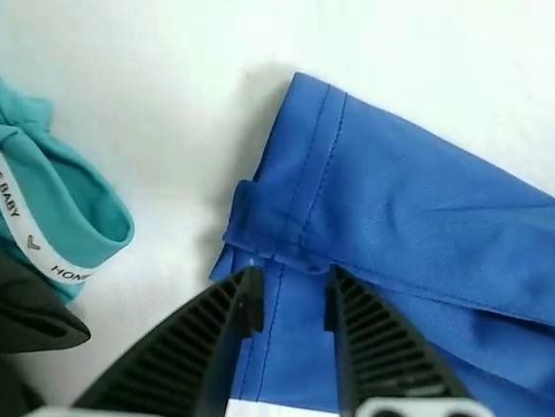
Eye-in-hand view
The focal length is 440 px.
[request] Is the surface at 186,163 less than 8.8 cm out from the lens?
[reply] No.
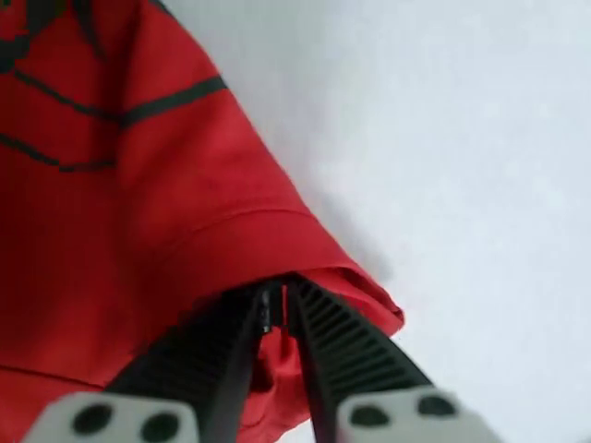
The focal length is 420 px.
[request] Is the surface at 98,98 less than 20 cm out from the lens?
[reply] Yes.
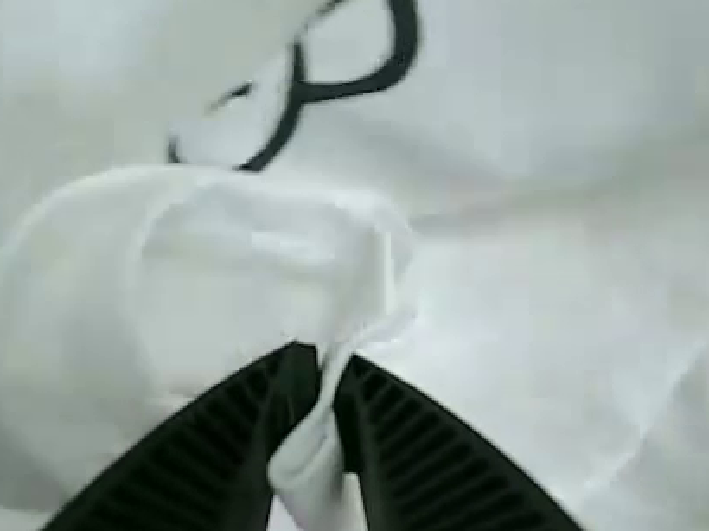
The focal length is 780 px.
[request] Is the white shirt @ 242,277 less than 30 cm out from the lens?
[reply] Yes.
